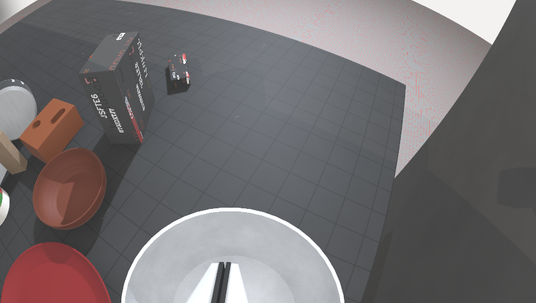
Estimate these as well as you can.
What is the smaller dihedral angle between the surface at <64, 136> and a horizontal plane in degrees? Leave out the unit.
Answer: 90
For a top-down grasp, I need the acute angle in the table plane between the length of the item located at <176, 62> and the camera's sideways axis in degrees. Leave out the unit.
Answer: 71
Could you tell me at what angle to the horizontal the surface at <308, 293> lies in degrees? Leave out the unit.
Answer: 68
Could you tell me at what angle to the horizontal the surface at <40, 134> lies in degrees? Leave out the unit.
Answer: 0
